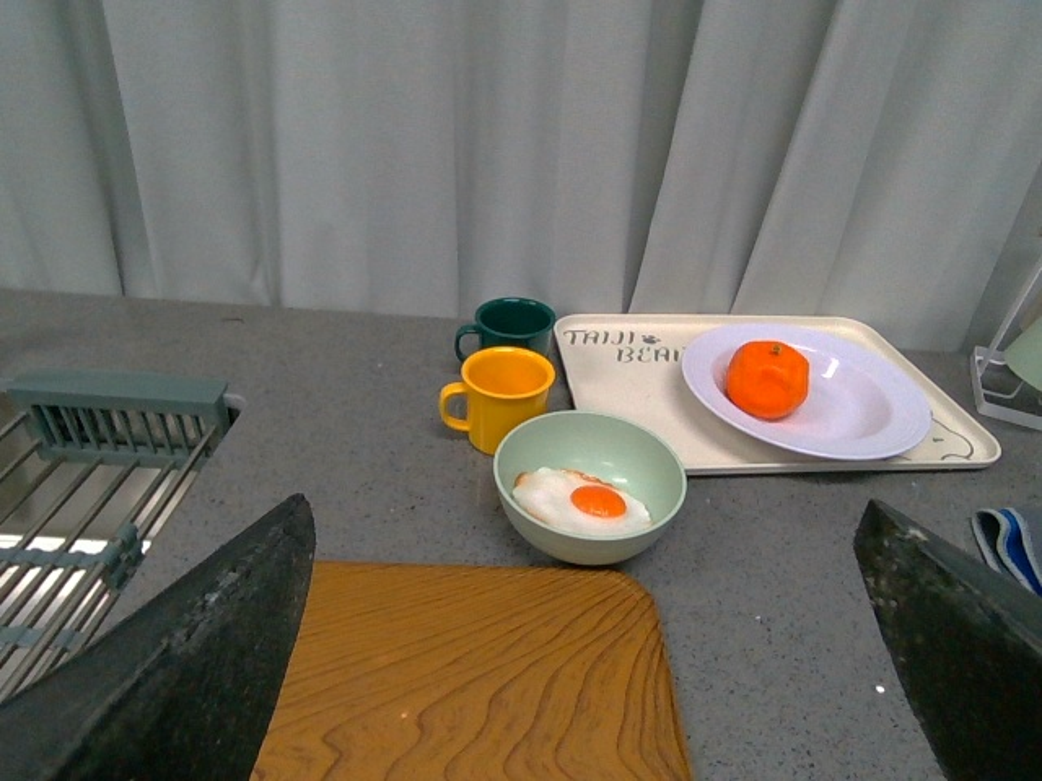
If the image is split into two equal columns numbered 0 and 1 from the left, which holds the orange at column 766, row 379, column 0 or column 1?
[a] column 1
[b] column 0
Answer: a
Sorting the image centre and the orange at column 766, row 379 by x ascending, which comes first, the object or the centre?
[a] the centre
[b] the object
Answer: a
